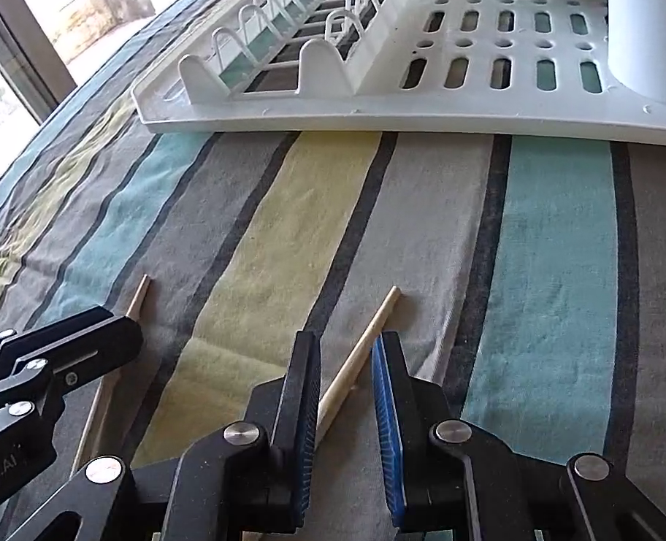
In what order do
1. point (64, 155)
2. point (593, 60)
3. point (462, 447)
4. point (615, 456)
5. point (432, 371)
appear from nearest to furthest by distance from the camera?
point (462, 447) → point (615, 456) → point (432, 371) → point (593, 60) → point (64, 155)

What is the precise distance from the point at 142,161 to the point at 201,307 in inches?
5.11

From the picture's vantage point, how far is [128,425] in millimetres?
150

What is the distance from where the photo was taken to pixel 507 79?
0.625ft

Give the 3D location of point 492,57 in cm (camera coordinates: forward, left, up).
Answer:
(20.2, -8.2, 10.9)

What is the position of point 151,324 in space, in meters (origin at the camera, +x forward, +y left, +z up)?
(0.175, 0.075, -0.023)

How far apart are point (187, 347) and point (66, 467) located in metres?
0.075

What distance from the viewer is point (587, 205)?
146 mm

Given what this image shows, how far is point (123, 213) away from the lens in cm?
22.5

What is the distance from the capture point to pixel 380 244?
0.165 metres

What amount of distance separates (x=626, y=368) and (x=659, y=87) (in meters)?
0.122

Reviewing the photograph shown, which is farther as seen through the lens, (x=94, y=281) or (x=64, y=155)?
(x=64, y=155)

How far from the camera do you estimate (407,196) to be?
0.571ft

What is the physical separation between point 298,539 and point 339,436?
0.112 feet

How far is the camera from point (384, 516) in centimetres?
11.2

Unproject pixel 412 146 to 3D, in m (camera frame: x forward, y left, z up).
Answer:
(0.189, -0.035, 0.054)

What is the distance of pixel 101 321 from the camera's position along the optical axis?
16.4 cm

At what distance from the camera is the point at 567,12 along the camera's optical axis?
0.214 meters

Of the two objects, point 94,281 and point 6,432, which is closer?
point 6,432

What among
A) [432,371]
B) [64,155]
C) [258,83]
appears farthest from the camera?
[64,155]

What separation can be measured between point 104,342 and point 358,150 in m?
0.135

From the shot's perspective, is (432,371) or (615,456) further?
(432,371)
